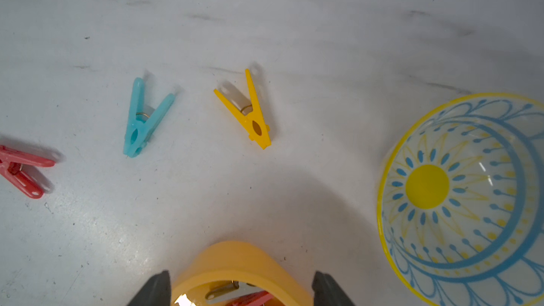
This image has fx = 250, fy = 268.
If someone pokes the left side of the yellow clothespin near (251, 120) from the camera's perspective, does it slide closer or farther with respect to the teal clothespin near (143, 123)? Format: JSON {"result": "farther"}
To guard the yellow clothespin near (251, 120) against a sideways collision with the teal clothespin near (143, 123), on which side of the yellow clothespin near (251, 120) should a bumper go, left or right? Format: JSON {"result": "left"}
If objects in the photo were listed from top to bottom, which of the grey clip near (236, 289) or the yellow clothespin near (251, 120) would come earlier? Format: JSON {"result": "the yellow clothespin"}
